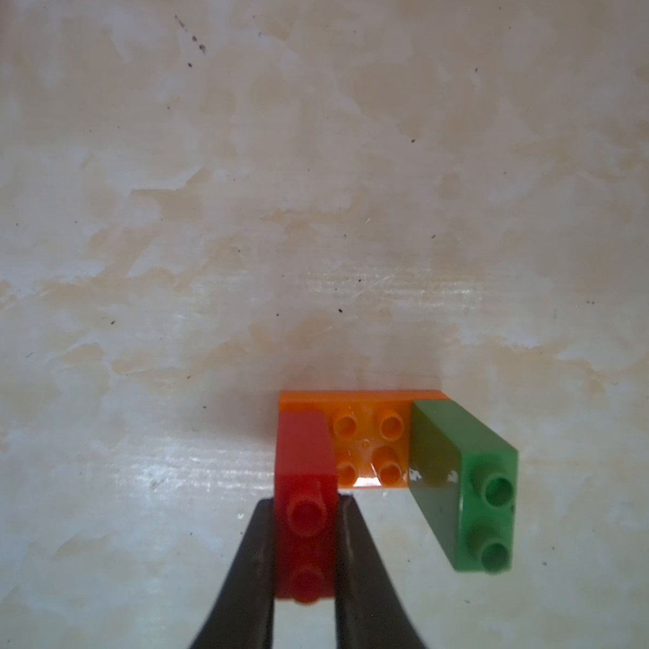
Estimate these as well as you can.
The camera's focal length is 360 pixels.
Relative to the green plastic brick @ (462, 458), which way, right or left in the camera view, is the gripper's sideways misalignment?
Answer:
left
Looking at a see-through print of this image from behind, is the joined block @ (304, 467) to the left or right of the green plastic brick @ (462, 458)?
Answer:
right
